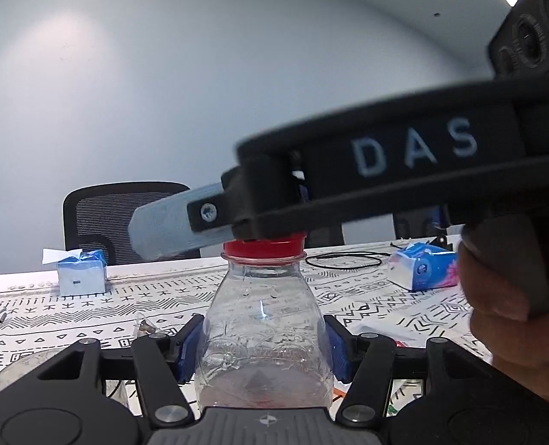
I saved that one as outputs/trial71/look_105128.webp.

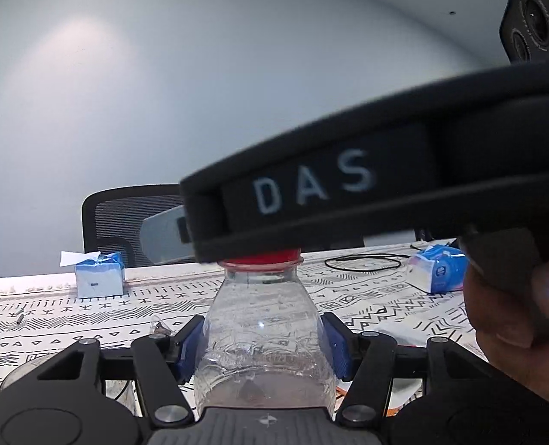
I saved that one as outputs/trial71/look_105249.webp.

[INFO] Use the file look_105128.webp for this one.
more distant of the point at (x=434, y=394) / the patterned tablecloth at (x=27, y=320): patterned tablecloth at (x=27, y=320)
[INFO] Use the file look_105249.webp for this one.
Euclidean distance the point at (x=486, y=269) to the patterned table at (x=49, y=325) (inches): 20.5
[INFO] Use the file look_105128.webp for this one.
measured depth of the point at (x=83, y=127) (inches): 54.4
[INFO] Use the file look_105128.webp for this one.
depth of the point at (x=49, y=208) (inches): 51.5
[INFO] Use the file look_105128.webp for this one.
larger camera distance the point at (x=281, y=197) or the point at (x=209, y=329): point at (x=209, y=329)
